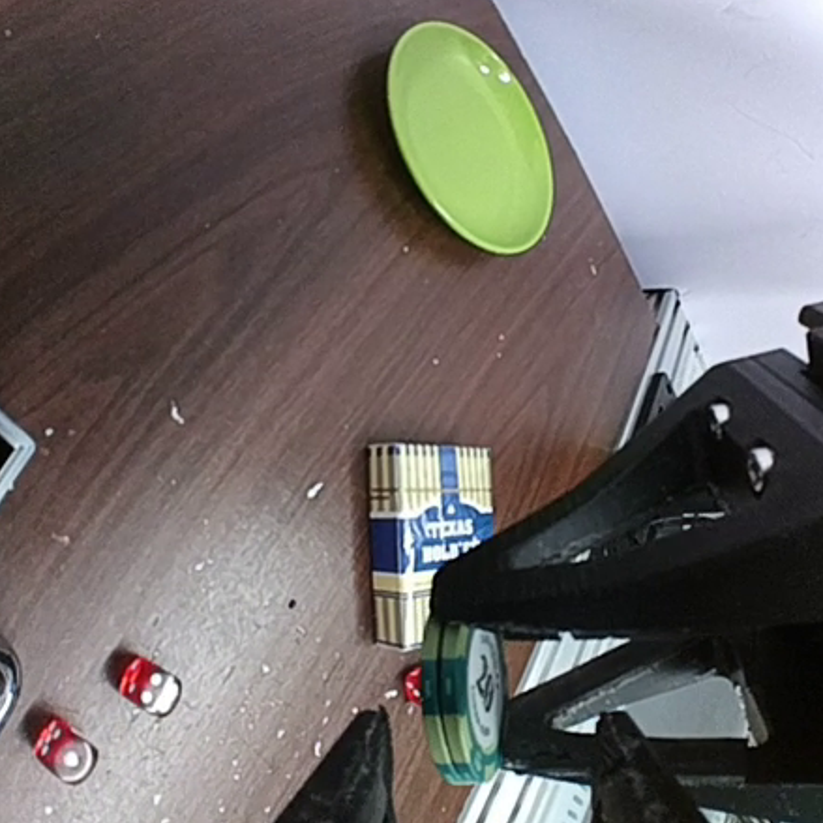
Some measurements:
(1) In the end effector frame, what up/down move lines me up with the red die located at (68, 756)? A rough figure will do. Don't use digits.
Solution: three inches down
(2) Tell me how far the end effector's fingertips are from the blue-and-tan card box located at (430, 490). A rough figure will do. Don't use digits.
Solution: eight inches
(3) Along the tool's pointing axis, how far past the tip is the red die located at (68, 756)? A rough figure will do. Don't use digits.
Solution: one inch
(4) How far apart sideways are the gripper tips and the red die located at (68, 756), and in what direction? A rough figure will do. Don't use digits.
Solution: five inches left
